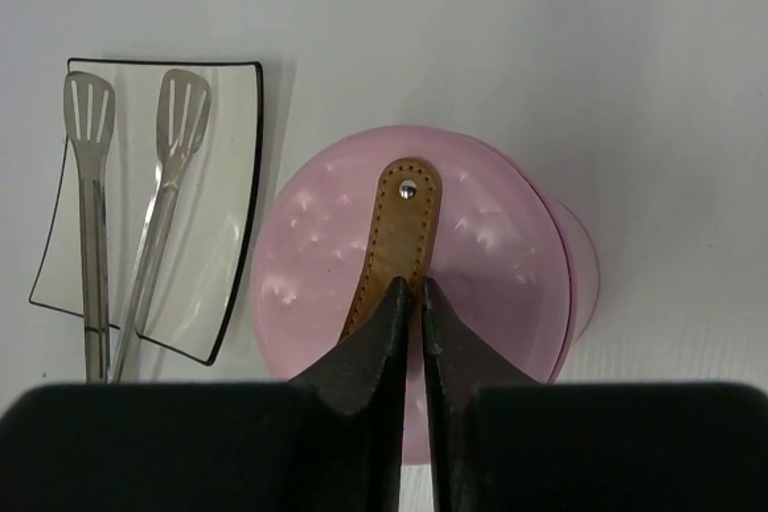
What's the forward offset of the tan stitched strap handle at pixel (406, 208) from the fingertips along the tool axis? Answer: about 2.6cm
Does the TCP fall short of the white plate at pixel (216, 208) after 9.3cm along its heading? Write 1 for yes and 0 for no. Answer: 1
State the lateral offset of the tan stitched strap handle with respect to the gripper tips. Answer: 0.2cm to the left
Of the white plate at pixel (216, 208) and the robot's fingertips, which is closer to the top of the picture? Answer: the white plate at pixel (216, 208)
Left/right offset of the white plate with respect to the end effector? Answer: 15.0cm to the left
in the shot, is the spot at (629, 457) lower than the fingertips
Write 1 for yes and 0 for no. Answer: 1
